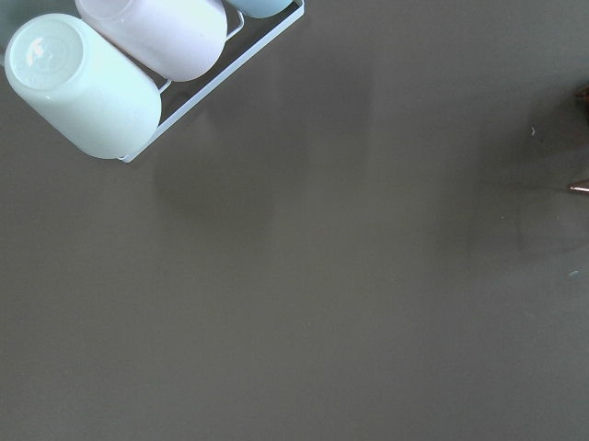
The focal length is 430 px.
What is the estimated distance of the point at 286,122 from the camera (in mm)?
406

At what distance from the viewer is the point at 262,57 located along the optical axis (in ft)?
1.348

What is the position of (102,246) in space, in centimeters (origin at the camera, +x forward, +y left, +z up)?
(39.9, 17.9, -2.2)

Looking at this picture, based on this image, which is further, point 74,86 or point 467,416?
point 467,416

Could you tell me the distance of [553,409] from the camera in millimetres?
385

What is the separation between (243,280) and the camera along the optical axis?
0.395 metres

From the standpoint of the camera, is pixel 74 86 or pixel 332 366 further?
pixel 332 366

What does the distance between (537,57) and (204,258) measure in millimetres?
370

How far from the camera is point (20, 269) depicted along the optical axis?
398 millimetres

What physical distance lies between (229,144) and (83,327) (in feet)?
0.711

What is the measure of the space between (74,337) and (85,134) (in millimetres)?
207

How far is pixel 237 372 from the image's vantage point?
0.389m

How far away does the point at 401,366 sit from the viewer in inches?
15.29

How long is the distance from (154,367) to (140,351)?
0.75 inches

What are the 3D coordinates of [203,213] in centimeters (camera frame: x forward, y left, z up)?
(40.0, 8.5, 0.9)

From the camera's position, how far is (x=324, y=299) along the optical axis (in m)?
0.393

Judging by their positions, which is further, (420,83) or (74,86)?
(420,83)

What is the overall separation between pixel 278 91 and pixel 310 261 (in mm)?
165

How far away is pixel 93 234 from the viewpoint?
0.400 m

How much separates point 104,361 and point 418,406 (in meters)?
0.288

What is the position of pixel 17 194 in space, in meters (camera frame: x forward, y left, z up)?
(0.403, 0.262, 0.027)
